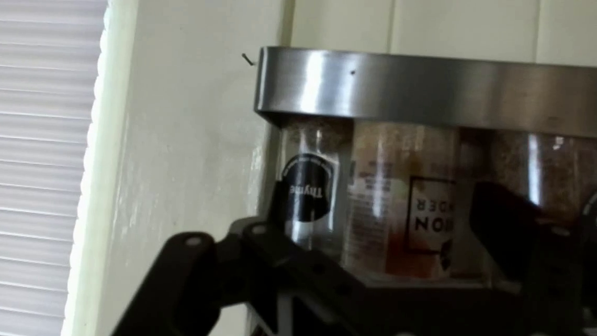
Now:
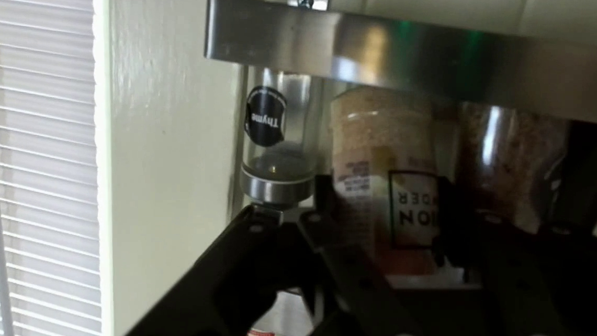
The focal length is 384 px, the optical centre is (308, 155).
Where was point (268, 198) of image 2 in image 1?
hidden
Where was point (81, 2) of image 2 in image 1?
[80, 113]
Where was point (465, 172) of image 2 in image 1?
moved
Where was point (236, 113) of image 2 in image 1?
[262, 196]
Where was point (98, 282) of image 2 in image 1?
out of view
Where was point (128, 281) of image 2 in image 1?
out of view
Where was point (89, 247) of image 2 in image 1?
out of view
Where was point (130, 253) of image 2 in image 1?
out of view
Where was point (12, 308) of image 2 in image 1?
out of view
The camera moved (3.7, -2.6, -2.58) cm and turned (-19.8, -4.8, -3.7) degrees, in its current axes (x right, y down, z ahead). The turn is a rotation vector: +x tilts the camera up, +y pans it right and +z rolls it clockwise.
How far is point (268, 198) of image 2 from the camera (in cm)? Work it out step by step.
In image 1: hidden, so can't triangulate
Depth ≈ 20.8 cm
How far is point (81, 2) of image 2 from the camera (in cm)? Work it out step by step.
In image 1: (80, 113)
Lens distortion: small
Corrected for the turn = (80, 113) rotated by (19.8, 4.8, 3.7) degrees = (107, -42)
Disparity in y = -42 - 2 = -44 px
Pixels from centre = -42 - 155 = -197 px
Depth = (focal length * move down - pixels from centre * move ahead) / disparity = (384 * (-2.6) - (-197) * (-2.58)) / (-44) = (-998.4 - 508.26) / (-44) = -1506.66 / (-44) = 34.2 cm
